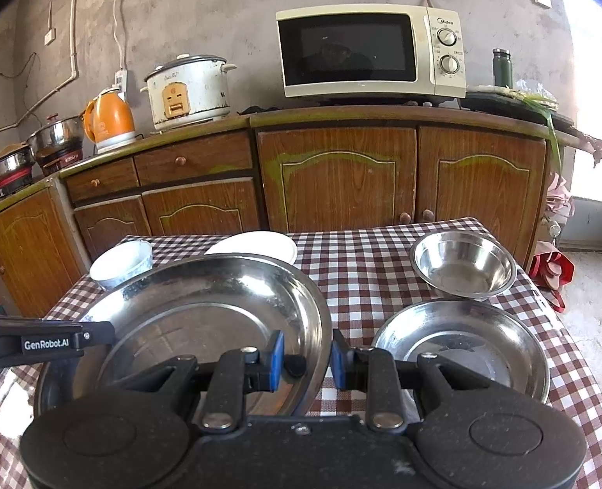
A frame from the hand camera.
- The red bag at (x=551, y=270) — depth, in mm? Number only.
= 780
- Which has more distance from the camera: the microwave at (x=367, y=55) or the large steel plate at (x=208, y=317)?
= microwave
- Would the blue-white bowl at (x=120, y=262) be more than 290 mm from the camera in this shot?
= yes
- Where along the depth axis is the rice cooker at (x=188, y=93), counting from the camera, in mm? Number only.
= 736
